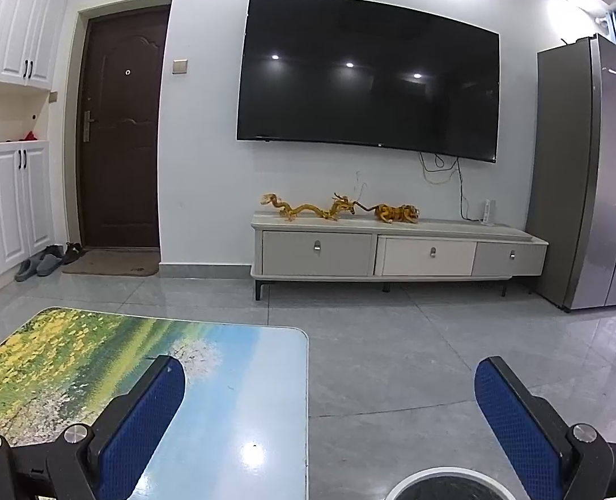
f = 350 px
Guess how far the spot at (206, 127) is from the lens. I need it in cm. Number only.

181.3

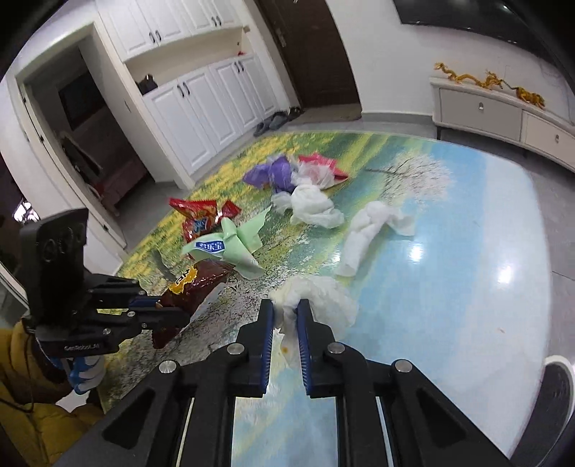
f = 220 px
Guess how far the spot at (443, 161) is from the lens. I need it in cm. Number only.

22.6

